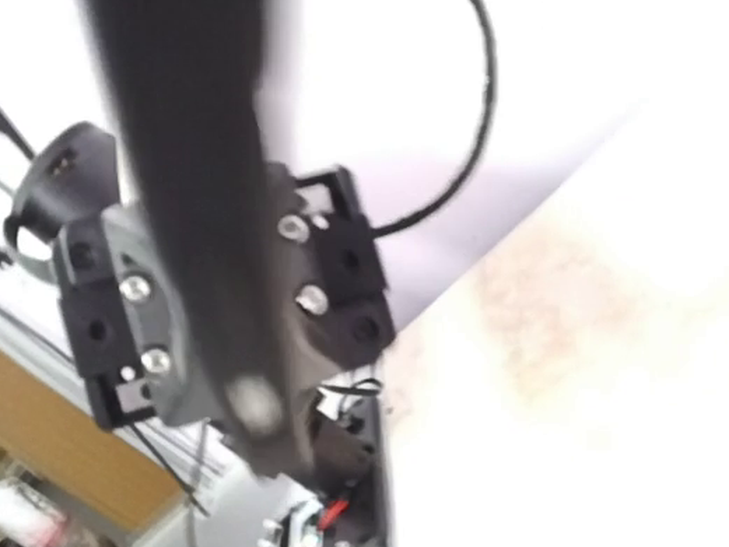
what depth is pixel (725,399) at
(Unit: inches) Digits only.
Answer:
14
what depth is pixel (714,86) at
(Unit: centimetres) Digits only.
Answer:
58
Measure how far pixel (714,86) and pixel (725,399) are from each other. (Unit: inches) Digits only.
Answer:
13
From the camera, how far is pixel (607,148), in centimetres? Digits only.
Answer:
67
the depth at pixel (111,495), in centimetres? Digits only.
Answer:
165
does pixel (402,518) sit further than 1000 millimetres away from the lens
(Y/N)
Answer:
N
